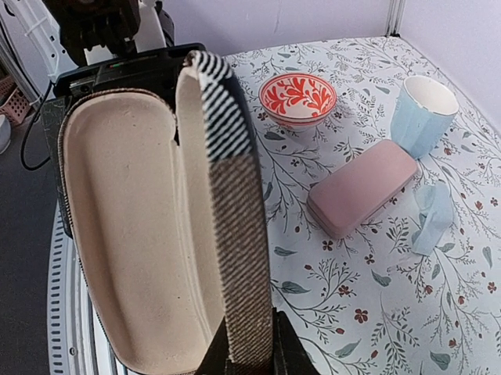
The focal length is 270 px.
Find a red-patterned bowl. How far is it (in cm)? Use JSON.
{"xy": [296, 99], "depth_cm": 42.1}
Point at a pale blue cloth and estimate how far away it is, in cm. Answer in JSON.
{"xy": [434, 199], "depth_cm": 28.1}
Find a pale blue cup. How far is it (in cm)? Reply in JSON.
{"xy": [415, 133], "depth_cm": 30.0}
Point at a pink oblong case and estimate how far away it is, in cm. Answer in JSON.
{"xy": [362, 185], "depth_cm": 30.9}
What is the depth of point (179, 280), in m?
0.12
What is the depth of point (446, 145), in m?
0.37
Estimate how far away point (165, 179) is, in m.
0.12
